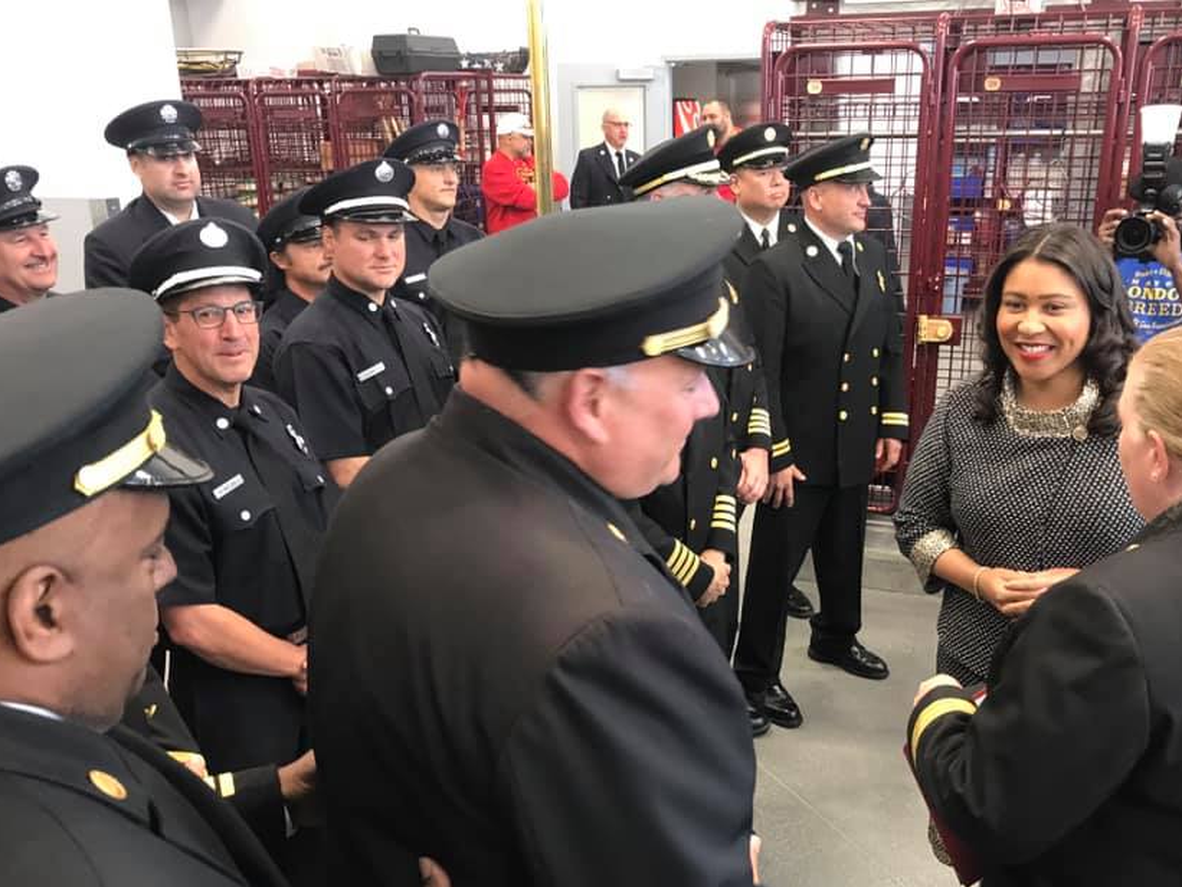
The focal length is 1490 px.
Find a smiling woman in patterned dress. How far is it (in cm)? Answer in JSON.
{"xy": [1025, 448], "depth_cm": 374.4}
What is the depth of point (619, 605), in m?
2.556
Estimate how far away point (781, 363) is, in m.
5.262
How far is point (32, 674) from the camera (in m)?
2.476
